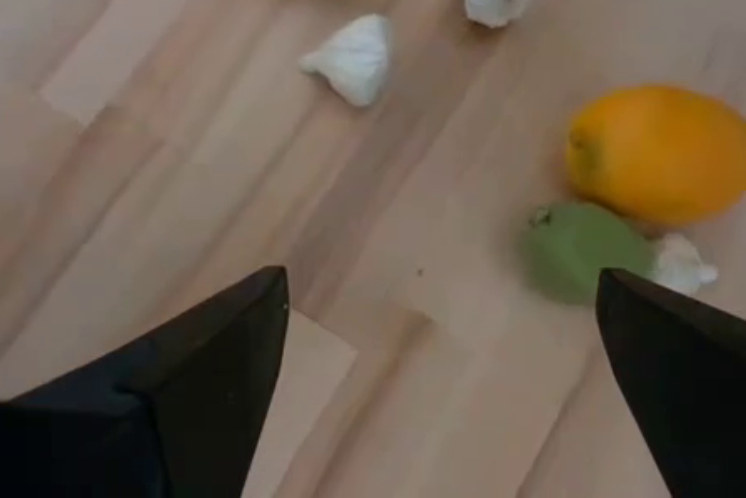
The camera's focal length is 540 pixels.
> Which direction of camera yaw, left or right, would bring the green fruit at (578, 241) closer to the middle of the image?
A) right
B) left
A) right
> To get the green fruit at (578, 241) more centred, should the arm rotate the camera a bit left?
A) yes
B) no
B) no
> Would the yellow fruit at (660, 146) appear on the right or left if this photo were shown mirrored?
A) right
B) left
B) left
